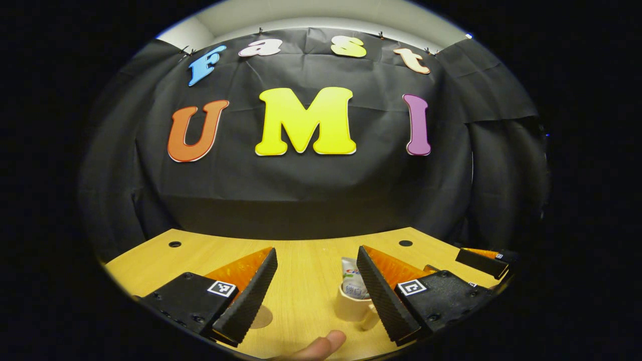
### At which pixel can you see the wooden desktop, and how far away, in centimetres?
(306,281), 33 cm

